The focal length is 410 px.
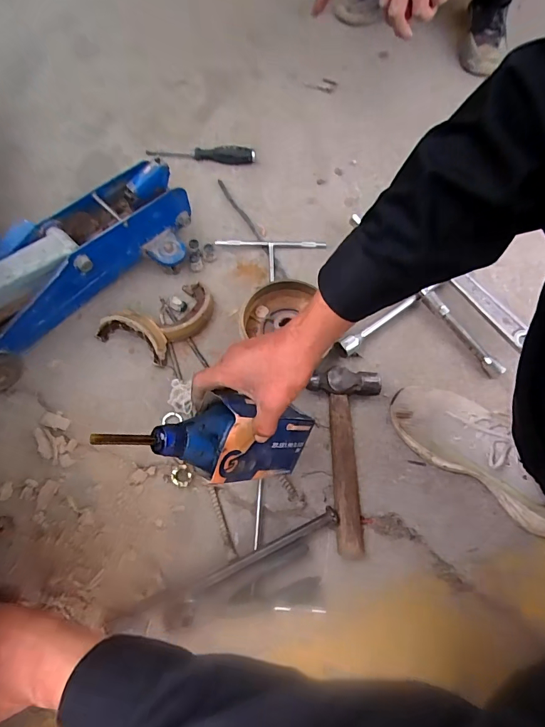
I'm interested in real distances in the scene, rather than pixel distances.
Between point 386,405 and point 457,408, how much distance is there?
98mm

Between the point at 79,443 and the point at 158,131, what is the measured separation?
625 millimetres

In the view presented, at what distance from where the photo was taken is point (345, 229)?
73.1 centimetres

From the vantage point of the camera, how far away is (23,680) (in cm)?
26.3

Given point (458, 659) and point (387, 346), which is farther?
point (387, 346)

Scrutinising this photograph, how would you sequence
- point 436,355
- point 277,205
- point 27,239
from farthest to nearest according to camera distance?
point 277,205, point 436,355, point 27,239

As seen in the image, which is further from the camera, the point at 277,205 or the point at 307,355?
the point at 277,205

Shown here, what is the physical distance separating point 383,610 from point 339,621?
0.056 m

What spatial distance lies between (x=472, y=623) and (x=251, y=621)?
0.893 feet

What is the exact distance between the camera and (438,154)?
0.903 feet

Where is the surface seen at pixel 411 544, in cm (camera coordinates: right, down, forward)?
(18.4, 23.8, 53.7)

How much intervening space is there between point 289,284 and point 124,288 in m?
0.279

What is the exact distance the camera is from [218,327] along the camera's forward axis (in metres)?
0.647

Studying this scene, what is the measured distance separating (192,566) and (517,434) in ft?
1.373

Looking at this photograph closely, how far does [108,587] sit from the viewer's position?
1.640 ft

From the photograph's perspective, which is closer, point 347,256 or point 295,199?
point 347,256

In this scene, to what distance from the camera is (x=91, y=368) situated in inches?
24.06

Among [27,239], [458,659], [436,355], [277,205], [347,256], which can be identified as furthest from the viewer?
[277,205]

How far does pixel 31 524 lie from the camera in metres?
0.530

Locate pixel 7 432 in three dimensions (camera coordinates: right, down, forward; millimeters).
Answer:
(-376, 97, 579)

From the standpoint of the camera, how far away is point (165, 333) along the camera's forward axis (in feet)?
2.005

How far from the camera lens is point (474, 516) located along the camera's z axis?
0.551m

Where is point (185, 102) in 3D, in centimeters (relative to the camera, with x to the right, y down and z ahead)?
(-18.8, -56.6, 88.4)
